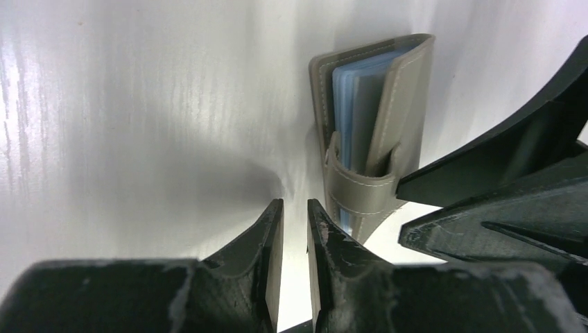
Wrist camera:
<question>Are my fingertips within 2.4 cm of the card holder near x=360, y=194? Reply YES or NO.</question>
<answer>NO.</answer>
